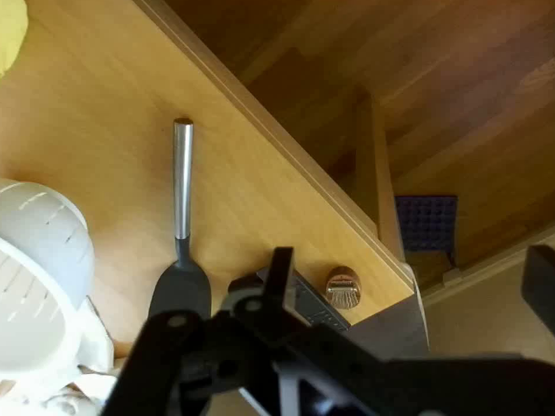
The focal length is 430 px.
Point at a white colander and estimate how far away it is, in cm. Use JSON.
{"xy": [23, 245], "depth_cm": 43.5}
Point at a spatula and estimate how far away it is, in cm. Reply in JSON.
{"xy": [181, 289], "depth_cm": 63.6}
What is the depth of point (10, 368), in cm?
53.5
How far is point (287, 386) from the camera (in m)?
0.096
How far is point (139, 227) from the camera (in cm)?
59.7
